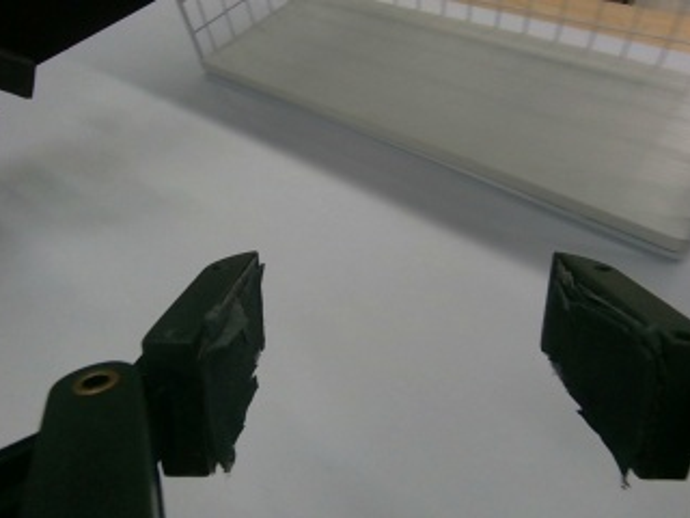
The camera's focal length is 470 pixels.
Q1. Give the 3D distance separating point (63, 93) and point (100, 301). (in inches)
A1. 9.7

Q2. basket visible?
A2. Yep.

